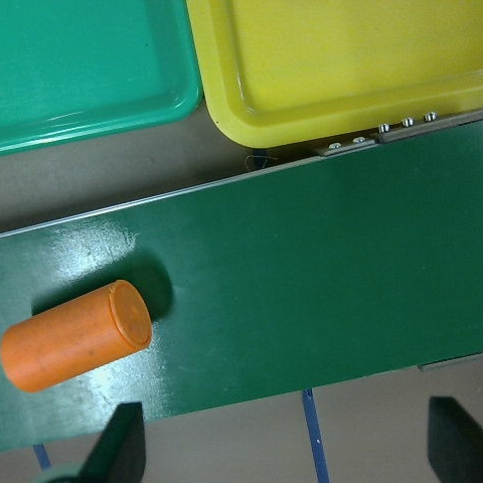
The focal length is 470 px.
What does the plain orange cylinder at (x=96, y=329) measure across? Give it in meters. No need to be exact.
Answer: Approximately 0.04 meters.
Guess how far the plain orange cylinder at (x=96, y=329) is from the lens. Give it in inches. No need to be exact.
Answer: Approximately 11 inches.
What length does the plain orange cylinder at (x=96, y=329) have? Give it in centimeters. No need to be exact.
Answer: It's 9 centimeters long.
